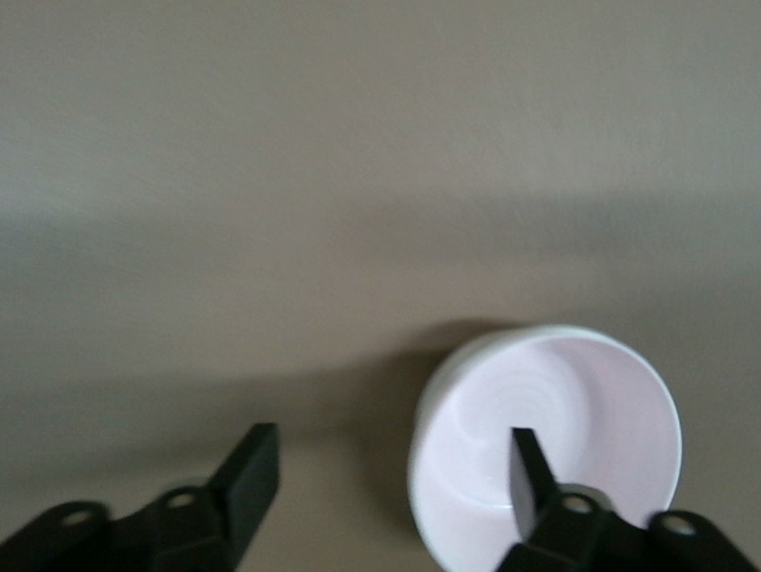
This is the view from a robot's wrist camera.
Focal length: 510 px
[INFO] tool tip to the pink bowl at (578, 401) along axis: 8.1 cm
[INFO] lateral correction for the pink bowl at (578, 401): right 8.4 cm
